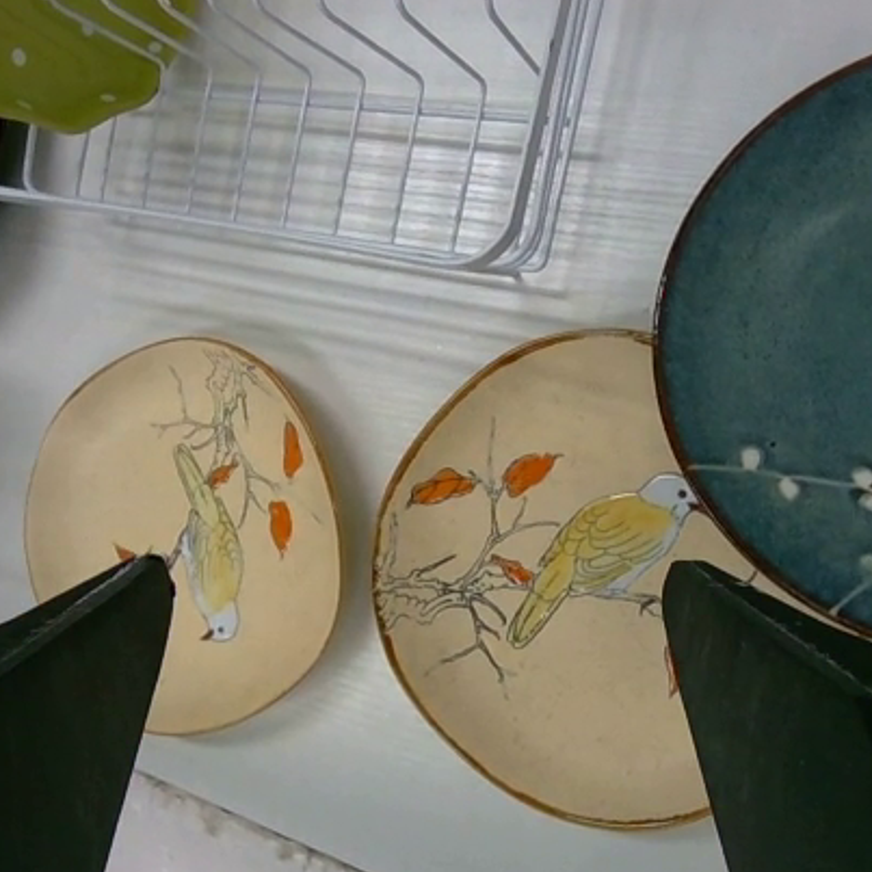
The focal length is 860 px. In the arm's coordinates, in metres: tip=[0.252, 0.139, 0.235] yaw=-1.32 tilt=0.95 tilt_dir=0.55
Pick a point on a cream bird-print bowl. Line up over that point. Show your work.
Cream bird-print bowl: pixel (182, 457)
Where the gripper would land: (625, 520)
Gap right in the image ≈ -0.230 m
Gap up in the image ≈ 0.029 m
Image right, in the arm's axes = (cos(yaw), sin(yaw)) = (cos(-1.32), sin(-1.32)) = (0.248, -0.969)
Image up, in the arm's axes = (-sin(yaw), cos(yaw)) = (0.969, 0.248)
Move = gap right * image right + gap up * image up = -0.230 * (0.248, -0.969) + 0.029 * (0.969, 0.248) = (-0.029, 0.230) m
Target = tip + move = (0.252, 0.139) + (-0.029, 0.230) = (0.223, 0.369) m
Length of the move = sqrt((-0.029)^2 + 0.230^2) = 0.232 m
Lined up before moving (within 0.02 m)? 0.232 >= 0.02, so no
